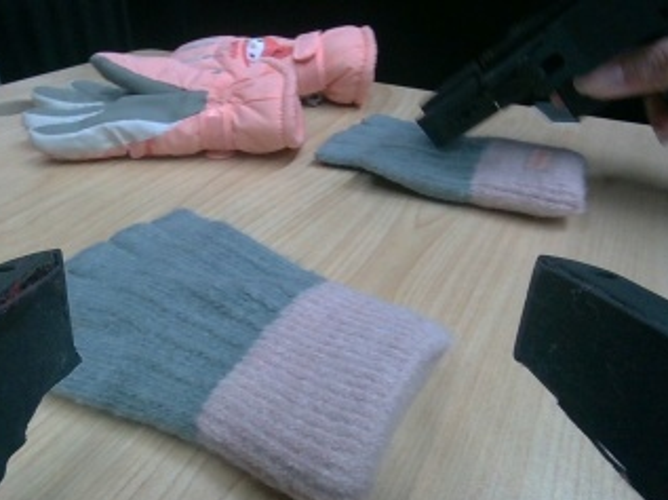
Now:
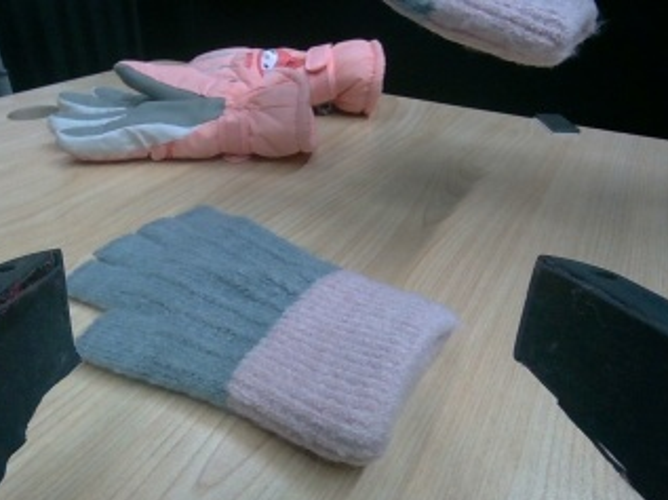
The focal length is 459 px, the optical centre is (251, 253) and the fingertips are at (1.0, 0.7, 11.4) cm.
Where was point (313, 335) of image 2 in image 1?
[292, 360]
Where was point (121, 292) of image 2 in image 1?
[88, 309]
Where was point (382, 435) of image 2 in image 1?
[365, 482]
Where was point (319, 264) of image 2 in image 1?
[302, 275]
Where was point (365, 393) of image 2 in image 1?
[347, 431]
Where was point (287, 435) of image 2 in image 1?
[261, 477]
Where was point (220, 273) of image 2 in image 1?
[194, 287]
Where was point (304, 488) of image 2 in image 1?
out of view
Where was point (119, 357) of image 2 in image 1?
[81, 386]
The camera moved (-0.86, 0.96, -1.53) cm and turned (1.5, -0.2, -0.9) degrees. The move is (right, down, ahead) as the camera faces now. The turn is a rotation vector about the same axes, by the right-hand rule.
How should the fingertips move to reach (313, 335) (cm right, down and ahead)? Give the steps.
Same point in image 1: (292, 360)
Lens distortion: small
Corrected for the turn = (292, 360) rotated by (-1.5, 0.2, 0.9) degrees = (292, 373)
Shift in y = 373 - 335 = 38 px
Pixels from centre = 373 - 253 = 120 px
Depth = (focal length * move down - pixels from centre * move ahead) / shift = (459 * 0.96 - 120 * (-1.53)) / 38 = (440.64 - (-183.6)) / 38 = 624.24 / 38 = 16.4 cm
Right of the camera = (x - centre x) * depth / focal length = (313 - 251) * 16.4 / 459 = 2.2 cm
Down from the camera = (y - centre y) * depth / focal length = (335 - 253) * 16.4 / 459 = 2.9 cm
From the fingertips = (right, down, depth) - fingertips = (2.2, 2.9, 16.4) - (1.0, 0.7, 11.4) = (1.2, 2.2, 5.0) cm
Between the fingers? no
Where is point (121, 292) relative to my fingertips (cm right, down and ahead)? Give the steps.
Same point in image 1: (88, 309)
Lens distortion: small
Corrected for the turn = (88, 309) rotated by (-1.5, 0.2, 0.9) degrees = (88, 319)
Shift in x = 88 - 121 = -33 px
Pixels from centre = 88 - 251 = -163 px
Depth = (focal length * move right - pixels from centre * move ahead) / shift = (459 * (-0.86) - (-163) * (-1.53)) / (-33) = (-394.74 - 249.39) / (-33) = -644.13 / (-33) = 19.5 cm
Right of the camera = (x - centre x) * depth / focal length = (121 - 251) * 19.5 / 459 = -5.5 cm
Down from the camera = (y - centre y) * depth / focal length = (292 - 253) * 19.5 / 459 = 1.7 cm
From the fingertips = (right, down, depth) - fingertips = (-5.5, 1.7, 19.5) - (1.0, 0.7, 11.4) = (-6.5, 1.0, 8.1) cm
Between the fingers? no
